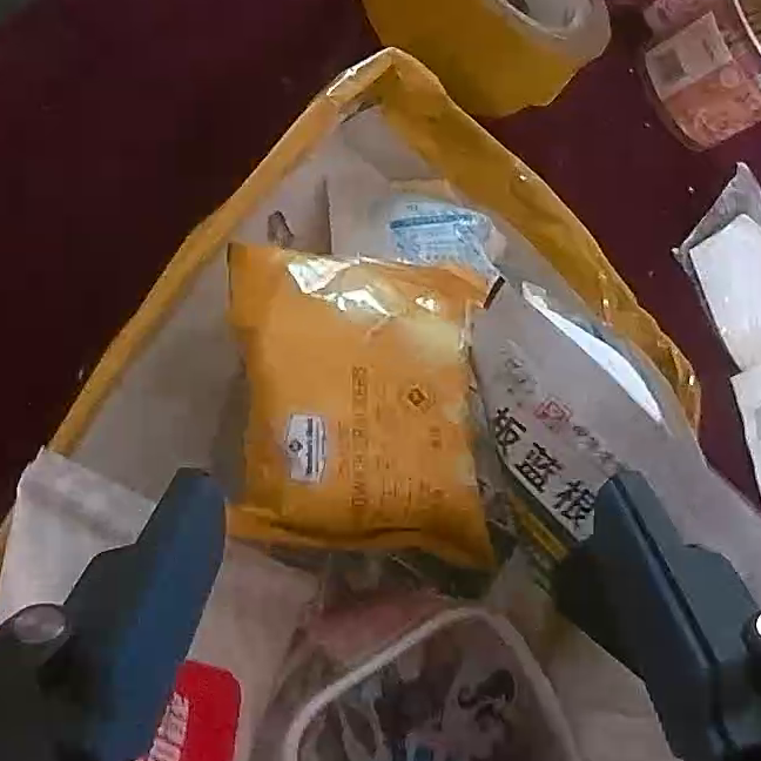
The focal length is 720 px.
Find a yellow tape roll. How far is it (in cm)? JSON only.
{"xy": [502, 56], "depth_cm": 27.6}
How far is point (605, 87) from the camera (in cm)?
38.0
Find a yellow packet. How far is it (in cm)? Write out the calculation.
Location: (358, 428)
Edge pixels: (249, 406), (470, 406)
Size in the image = 470 - 249 = 221 px
Actual size ≈ 4.6 cm
Distance from the camera = focal length · actual size / size in the image = 720 · 4.6 / 221 = 15.0 cm
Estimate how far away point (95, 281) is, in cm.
18.3
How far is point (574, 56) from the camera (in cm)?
28.1
